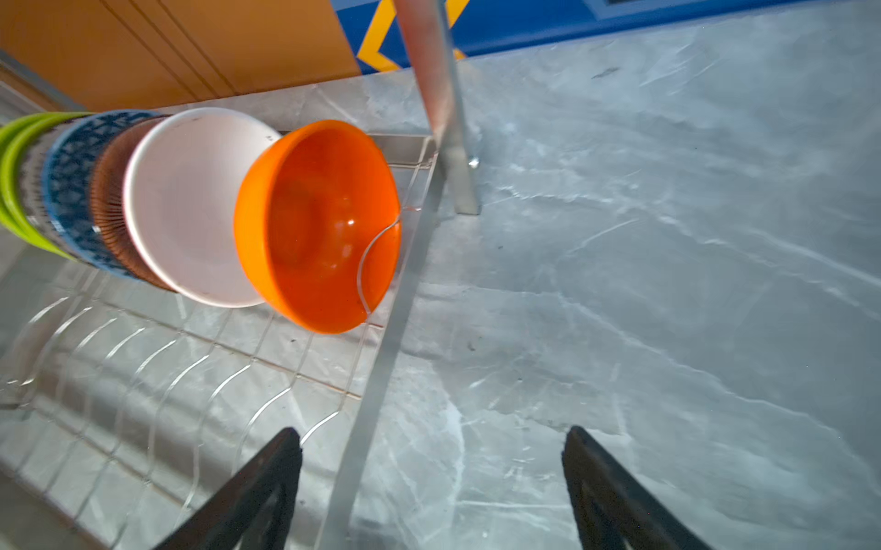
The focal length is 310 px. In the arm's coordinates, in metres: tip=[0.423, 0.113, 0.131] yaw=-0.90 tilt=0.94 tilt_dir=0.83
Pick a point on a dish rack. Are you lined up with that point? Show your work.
Dish rack: pixel (151, 386)
Going straight down, the gripper lands at: (470, 438)
Offset right in the image ≈ -0.281 m
Offset up in the image ≈ 0.032 m
Image right, in the arm's axes = (cos(yaw), sin(yaw)) = (cos(-0.90), sin(-0.90)) = (0.622, -0.783)
Image up, in the arm's axes = (-sin(yaw), cos(yaw)) = (0.783, 0.622)
Move = offset right × image right + offset up × image up = -0.281 × (0.622, -0.783) + 0.032 × (0.783, 0.622) = (-0.150, 0.240) m
New position = tip + move = (0.423, 0.113) + (-0.150, 0.240) = (0.273, 0.353) m
Length of the move = √((-0.150)² + 0.240²) = 0.283 m
Lined up (within 0.02 m)? 0.283 ≥ 0.02, so no
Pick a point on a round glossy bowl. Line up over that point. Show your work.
Round glossy bowl: pixel (319, 201)
Going straight down, the gripper lands at: (470, 438)
Offset right in the image ≈ -0.090 m
Offset up in the image ≈ 0.134 m
Image right, in the arm's axes = (cos(yaw), sin(yaw)) = (cos(-0.90), sin(-0.90)) = (0.622, -0.783)
Image up, in the arm's axes = (-sin(yaw), cos(yaw)) = (0.783, 0.622)
Move = offset right × image right + offset up × image up = -0.090 × (0.622, -0.783) + 0.134 × (0.783, 0.622) = (0.049, 0.154) m
New position = tip + move = (0.423, 0.113) + (0.049, 0.154) = (0.472, 0.267) m
Length of the move = √(0.049² + 0.154²) = 0.162 m
Lined up before moving (within 0.02 m)? 0.162 ≥ 0.02, so no
